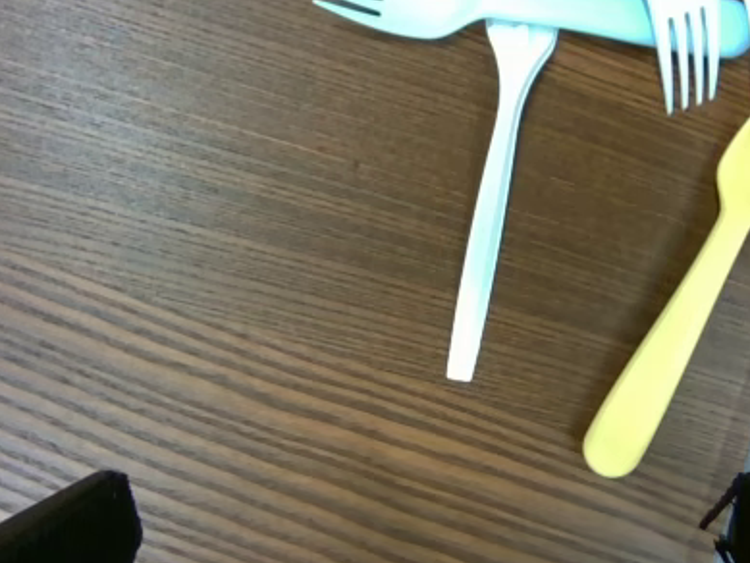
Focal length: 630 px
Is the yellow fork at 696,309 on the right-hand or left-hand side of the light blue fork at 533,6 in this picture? right
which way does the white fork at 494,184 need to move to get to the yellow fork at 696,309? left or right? right
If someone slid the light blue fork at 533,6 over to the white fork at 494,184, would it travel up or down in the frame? down
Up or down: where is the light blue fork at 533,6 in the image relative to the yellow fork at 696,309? up
